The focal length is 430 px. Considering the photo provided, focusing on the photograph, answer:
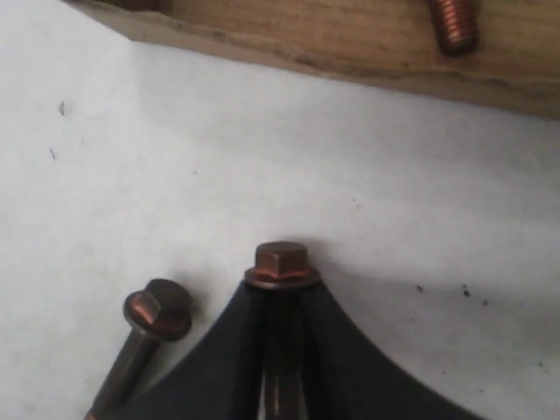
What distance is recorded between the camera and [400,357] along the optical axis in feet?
0.383

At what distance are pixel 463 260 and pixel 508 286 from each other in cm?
1.2

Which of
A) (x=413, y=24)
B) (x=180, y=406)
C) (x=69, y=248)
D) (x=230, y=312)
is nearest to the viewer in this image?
(x=180, y=406)

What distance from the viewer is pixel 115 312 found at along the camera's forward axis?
0.457 feet

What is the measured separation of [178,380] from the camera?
0.070 m

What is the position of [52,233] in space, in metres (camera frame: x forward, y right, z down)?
(0.146, -0.077, 0.014)

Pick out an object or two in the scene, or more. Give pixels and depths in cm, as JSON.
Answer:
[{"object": "copper hex bolt", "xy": [282, 262], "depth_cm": 10.7}]

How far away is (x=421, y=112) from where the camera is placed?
0.116m

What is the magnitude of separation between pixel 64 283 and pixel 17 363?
0.034 m

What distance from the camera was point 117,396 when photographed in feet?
0.420

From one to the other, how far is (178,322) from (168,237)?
0.088ft

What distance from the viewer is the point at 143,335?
0.404ft

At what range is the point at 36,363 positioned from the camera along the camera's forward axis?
14.7 cm

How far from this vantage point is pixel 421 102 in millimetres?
116

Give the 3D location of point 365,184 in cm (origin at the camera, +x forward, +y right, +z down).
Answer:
(12.0, 2.4, -0.2)

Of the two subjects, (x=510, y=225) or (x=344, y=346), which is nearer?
(x=344, y=346)

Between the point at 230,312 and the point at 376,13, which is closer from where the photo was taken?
the point at 230,312

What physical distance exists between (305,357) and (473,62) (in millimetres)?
85
